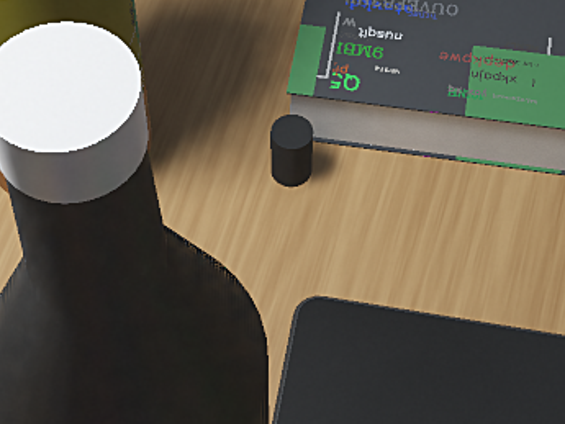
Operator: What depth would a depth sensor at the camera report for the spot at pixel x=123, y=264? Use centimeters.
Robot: 27.6 centimeters.
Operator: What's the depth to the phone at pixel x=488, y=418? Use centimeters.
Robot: 52.7 centimeters.
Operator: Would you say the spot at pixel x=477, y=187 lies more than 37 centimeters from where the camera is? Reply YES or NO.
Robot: YES.
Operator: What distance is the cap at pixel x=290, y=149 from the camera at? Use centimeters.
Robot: 56.8 centimeters.
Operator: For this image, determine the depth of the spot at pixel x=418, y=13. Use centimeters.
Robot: 60.1 centimeters.
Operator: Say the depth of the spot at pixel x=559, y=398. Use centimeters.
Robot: 53.2 centimeters.
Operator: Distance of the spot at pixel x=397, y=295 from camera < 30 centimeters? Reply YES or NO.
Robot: NO.
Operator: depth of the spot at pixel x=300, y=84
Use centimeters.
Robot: 58.0 centimeters.
